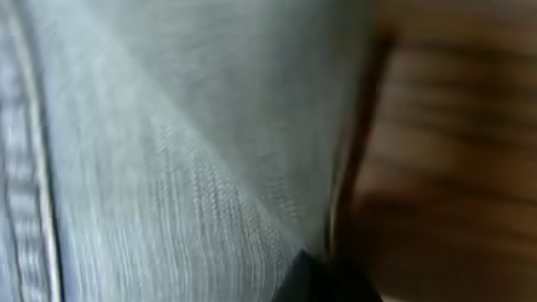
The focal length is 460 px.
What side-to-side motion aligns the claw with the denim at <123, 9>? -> left: 0.050 metres
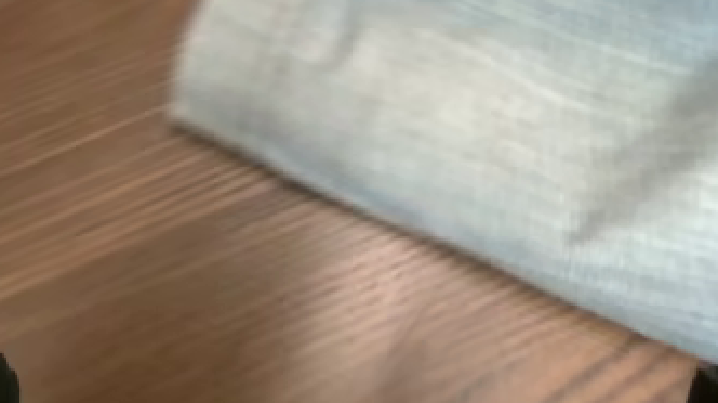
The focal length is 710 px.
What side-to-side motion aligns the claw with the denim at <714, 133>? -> right: 0.130 metres
